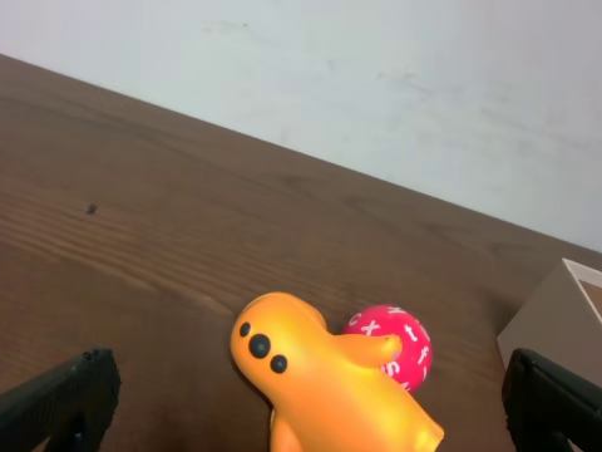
In the gripper's forward direction, the gap from the tips to the yellow duck toy measures 8.1 centimetres.
With respect to the gripper tips, the lateral displacement of the red ball is 5.4 centimetres right.
To bring the tool in line with the yellow duck toy, nudge it right.
The fingertips would come level with the red ball after a forward move of 14.9 centimetres.
The tool-frame vertical offset from the gripper line to the yellow duck toy comes out to 11.1 centimetres down.
